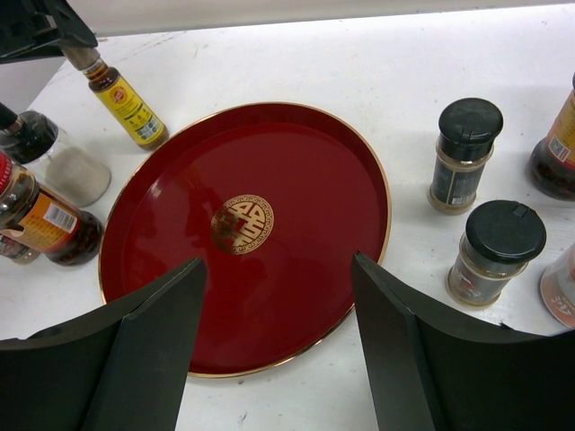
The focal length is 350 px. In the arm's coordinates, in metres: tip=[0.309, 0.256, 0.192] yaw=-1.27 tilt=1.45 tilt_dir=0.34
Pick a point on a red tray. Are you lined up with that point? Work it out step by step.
Red tray: pixel (270, 192)
Spot straight below the gripper: (337, 350)
Gap right in the image ≈ -0.056 m
Gap up in the image ≈ 0.163 m
Image right, in the arm's axes = (cos(yaw), sin(yaw)) = (cos(-1.27), sin(-1.27)) = (0.296, -0.955)
Image up, in the arm's axes = (-sin(yaw), cos(yaw)) = (0.955, 0.296)
Move = gap right × image right + gap up × image up = -0.056 × (0.296, -0.955) + 0.163 × (0.955, 0.296) = (0.139, 0.102) m
New position = tip + move = (0.309, 0.256) + (0.139, 0.102) = (0.448, 0.358) m
Length of the move = √(0.139² + 0.102²) = 0.172 m
Lined up (within 0.02 m)? 0.172 ≥ 0.02, so no
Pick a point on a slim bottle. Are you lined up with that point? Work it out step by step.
Slim bottle: pixel (142, 125)
Spot straight below the gripper: (337, 350)
Gap right in the image ≈ -0.209 m
Gap up in the image ≈ 0.265 m
Image right, in the arm's axes = (cos(yaw), sin(yaw)) = (cos(-1.27), sin(-1.27)) = (0.296, -0.955)
Image up, in the arm's axes = (-sin(yaw), cos(yaw)) = (0.955, 0.296)
Move = gap right × image right + gap up × image up = -0.209 × (0.296, -0.955) + 0.265 × (0.955, 0.296) = (0.191, 0.278) m
New position = tip + move = (0.309, 0.256) + (0.191, 0.278) = (0.500, 0.534) m
Length of the move = √(0.191² + 0.278²) = 0.337 m
Lined up (within 0.02 m)? 0.337 ≥ 0.02, so no
